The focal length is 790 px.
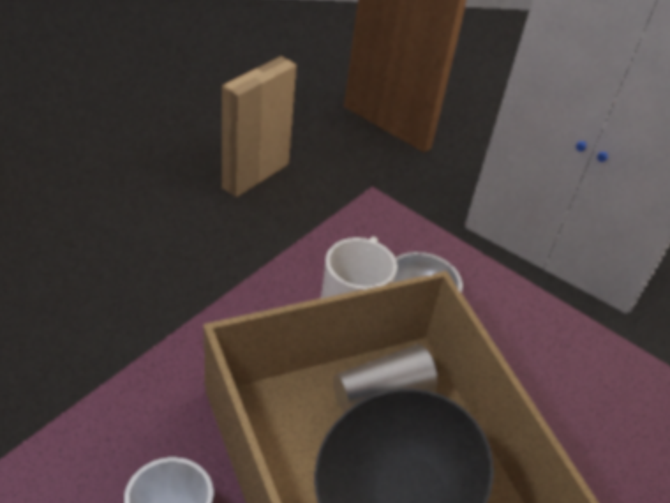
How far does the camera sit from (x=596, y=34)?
1.839 metres

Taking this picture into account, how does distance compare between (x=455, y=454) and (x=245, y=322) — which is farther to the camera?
(x=245, y=322)

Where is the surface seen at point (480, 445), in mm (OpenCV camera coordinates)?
(147, 196, 780)

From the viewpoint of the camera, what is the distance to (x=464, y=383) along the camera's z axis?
3.127 ft

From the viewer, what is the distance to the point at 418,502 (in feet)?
2.641

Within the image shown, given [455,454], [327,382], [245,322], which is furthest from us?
[327,382]

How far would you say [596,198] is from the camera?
2.063m

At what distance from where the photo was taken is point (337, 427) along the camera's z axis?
81.3cm

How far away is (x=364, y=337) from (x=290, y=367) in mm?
98

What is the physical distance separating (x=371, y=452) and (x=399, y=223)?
447mm

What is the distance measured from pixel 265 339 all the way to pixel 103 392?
199mm

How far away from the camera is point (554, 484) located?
80.1cm

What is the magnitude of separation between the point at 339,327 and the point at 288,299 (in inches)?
5.44

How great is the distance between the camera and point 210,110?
105.13 inches

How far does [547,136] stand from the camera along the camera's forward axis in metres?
2.057

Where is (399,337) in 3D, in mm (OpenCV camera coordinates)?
(83, 111, 1010)
